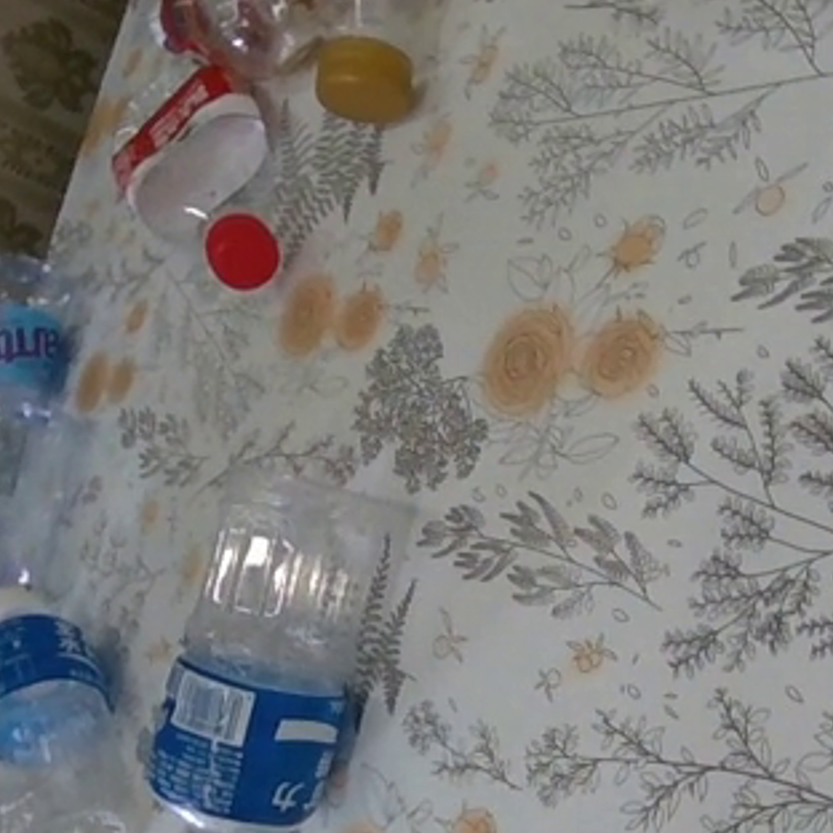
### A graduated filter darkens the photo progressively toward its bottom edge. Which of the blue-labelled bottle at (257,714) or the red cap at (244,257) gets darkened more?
the blue-labelled bottle

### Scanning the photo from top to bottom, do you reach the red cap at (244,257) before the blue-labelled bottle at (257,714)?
yes

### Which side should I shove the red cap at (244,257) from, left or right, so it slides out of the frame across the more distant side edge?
left

